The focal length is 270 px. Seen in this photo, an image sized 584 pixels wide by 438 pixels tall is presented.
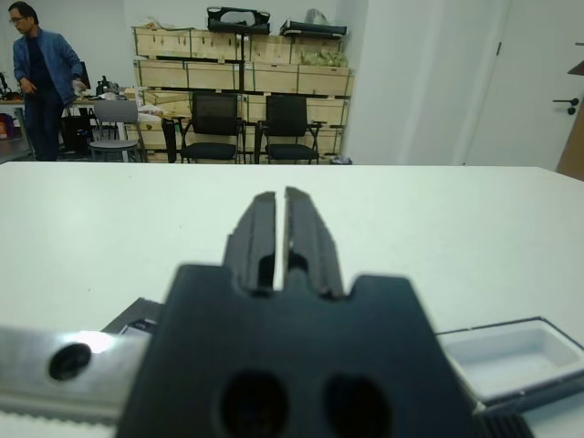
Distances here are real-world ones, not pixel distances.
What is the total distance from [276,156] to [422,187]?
1.862 metres

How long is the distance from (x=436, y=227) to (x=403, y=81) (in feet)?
8.454

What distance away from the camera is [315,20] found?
2.625 meters

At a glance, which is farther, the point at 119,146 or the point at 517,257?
the point at 119,146

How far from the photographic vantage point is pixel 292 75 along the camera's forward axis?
2.538 m

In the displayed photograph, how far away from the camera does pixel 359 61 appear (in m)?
2.385

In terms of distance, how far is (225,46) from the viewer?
100.12 inches

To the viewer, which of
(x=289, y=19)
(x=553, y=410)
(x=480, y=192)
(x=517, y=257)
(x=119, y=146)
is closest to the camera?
(x=553, y=410)

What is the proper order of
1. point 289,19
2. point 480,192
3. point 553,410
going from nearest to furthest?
point 553,410 < point 480,192 < point 289,19

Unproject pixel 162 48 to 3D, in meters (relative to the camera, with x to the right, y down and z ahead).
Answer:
(-1.097, -1.640, 2.550)

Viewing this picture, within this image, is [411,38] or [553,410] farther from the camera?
[411,38]

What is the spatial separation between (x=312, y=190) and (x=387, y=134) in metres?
2.485

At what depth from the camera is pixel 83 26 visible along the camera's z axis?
2.856m

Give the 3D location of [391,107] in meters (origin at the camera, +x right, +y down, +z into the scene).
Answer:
(1.059, -1.067, 2.523)

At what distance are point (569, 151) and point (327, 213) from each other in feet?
7.463

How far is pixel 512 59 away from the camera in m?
2.130

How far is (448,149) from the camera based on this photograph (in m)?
2.633

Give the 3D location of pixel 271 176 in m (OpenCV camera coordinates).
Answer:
(-0.014, -0.090, 0.548)

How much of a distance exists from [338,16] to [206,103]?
165.4 centimetres

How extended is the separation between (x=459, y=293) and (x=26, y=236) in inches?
18.78

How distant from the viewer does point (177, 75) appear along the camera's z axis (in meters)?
2.617

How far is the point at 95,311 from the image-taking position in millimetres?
218

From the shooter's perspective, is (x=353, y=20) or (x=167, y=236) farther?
(x=353, y=20)
